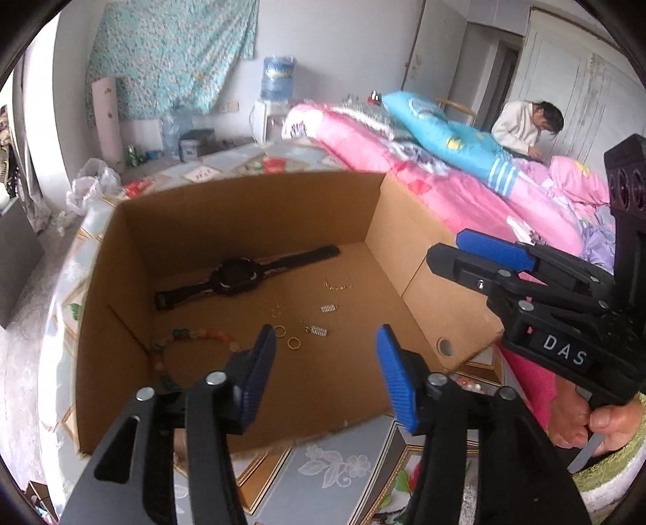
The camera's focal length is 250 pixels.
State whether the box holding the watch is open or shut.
Open
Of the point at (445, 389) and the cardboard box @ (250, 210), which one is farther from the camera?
The cardboard box @ (250, 210).
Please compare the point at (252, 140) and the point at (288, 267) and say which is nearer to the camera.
the point at (288, 267)
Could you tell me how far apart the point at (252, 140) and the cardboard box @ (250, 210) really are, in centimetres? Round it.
The distance is about 199 cm.
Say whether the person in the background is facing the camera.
No, their head is bowed
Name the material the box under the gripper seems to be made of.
Cardboard
